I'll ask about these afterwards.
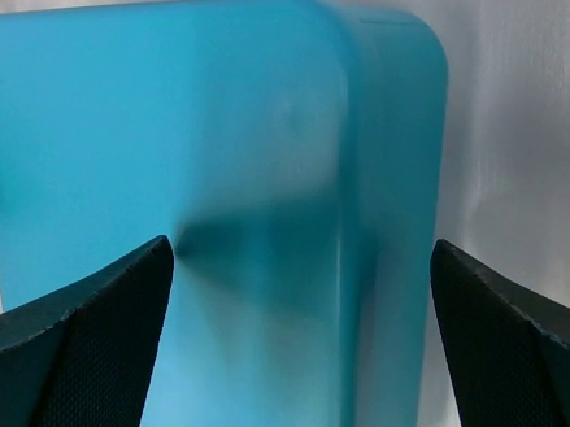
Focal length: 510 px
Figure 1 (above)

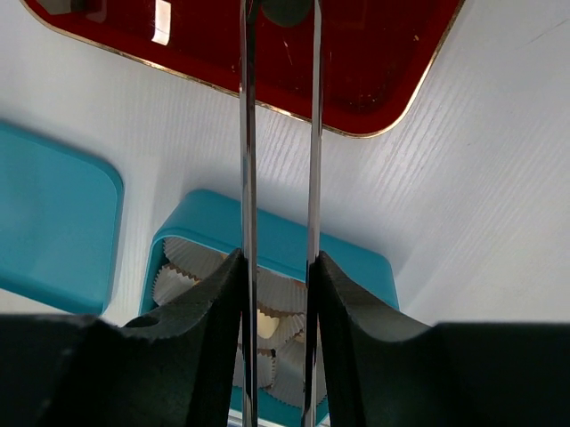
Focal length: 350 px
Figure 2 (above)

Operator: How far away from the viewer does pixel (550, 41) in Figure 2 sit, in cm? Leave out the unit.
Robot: 19.1
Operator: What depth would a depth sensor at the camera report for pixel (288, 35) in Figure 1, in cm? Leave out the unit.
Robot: 11.3
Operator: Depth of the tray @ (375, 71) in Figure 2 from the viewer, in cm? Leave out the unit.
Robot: 20.9
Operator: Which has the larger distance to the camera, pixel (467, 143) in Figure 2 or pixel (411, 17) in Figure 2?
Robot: pixel (467, 143) in Figure 2
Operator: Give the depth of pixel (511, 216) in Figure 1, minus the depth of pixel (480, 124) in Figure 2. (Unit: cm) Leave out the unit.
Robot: -6.7
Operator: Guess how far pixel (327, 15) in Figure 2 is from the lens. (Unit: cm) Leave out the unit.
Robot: 19.6
